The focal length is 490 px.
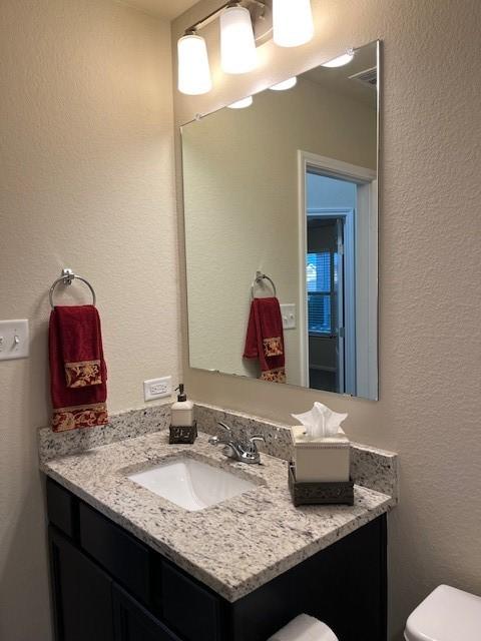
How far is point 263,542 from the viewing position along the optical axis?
99 centimetres

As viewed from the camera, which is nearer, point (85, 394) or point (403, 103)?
point (403, 103)

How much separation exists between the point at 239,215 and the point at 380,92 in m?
0.59

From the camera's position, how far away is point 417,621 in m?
0.94

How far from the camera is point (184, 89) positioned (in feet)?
5.07

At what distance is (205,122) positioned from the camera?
5.42ft

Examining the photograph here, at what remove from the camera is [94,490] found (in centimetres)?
125

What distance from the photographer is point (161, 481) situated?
1.48m

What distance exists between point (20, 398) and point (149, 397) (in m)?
0.44

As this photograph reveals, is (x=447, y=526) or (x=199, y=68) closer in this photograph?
(x=447, y=526)

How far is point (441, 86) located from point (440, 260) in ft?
1.22

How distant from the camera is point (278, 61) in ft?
4.59

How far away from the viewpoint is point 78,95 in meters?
1.51

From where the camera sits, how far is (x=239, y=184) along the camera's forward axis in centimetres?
159

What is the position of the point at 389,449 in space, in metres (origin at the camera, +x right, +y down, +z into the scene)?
(0.37, 0.32, 1.19)

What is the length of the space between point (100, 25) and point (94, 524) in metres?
1.50

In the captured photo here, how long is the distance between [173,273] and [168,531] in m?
0.98

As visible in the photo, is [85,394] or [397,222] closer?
[397,222]

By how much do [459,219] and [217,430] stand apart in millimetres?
1019

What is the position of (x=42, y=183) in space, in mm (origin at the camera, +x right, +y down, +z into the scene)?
(-591, -408, 1448)

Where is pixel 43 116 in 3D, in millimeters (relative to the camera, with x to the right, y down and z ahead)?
(-586, -607, 1443)
